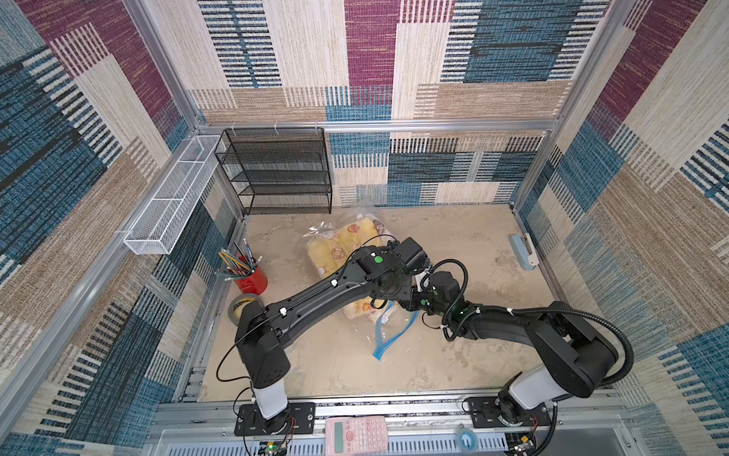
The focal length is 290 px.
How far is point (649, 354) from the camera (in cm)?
68.7
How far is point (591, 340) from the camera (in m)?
0.470
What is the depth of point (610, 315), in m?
0.794
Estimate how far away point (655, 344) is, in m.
0.670
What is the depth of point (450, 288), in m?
0.688
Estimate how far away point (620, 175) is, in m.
0.746
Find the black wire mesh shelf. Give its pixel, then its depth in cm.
(268, 168), 111.5 cm
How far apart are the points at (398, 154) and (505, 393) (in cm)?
80.9
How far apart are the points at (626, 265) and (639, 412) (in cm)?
37.1
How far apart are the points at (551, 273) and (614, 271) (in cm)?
27.7
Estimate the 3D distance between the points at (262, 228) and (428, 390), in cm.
85.4
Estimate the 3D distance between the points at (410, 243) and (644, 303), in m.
0.600
